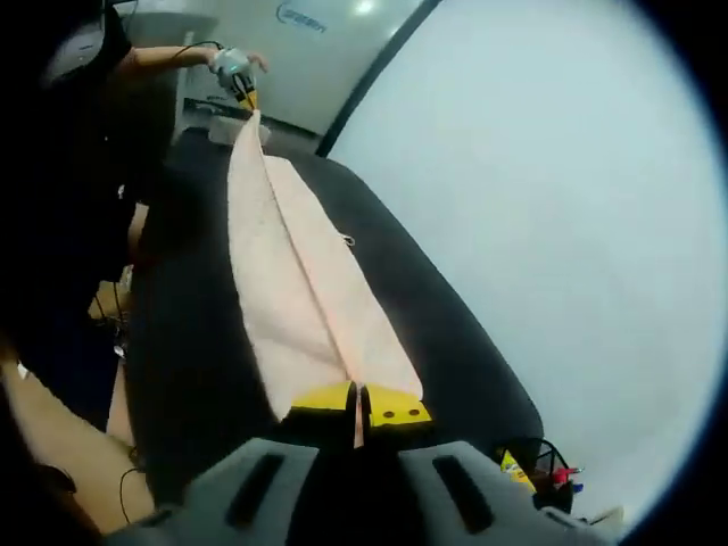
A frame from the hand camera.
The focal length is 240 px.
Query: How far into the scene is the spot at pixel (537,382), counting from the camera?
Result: 431 mm
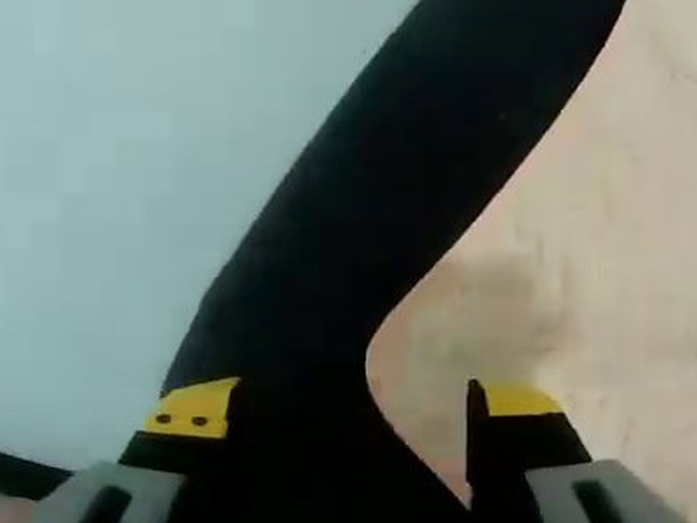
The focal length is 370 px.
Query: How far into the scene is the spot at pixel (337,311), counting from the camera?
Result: 216 mm
